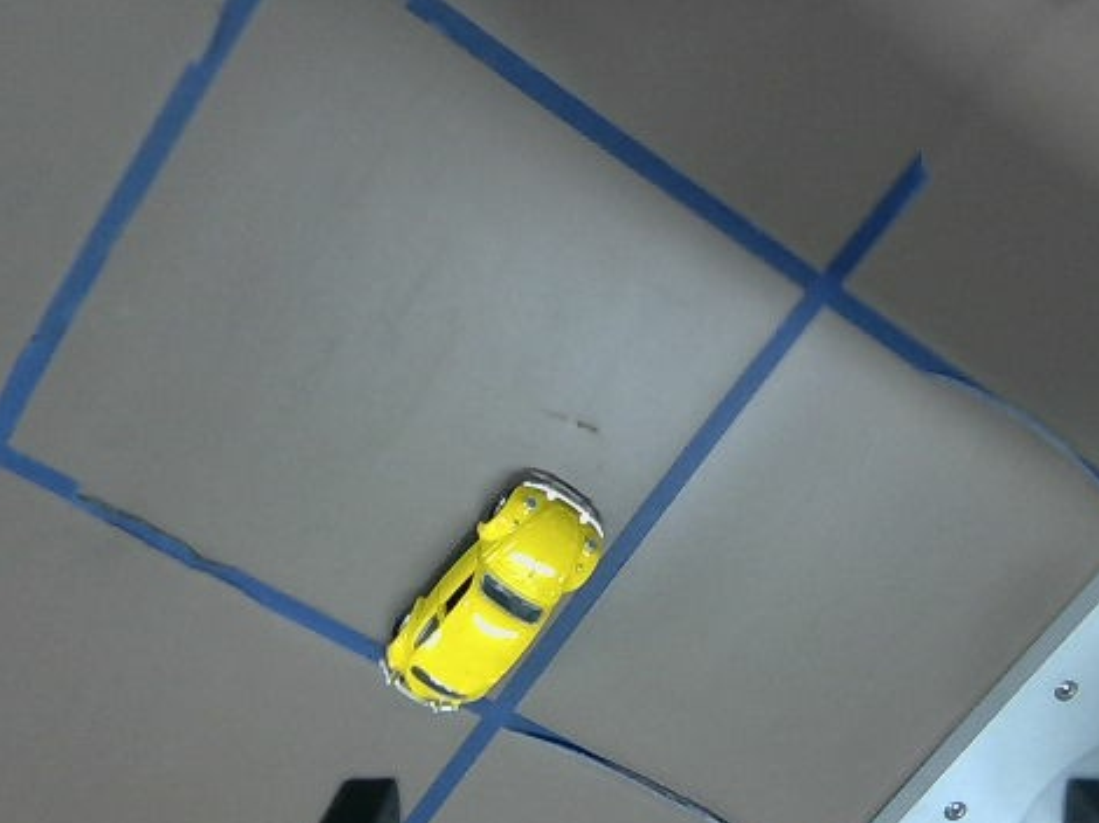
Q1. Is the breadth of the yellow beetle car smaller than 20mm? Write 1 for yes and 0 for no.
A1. 0

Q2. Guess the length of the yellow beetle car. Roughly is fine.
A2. 113mm

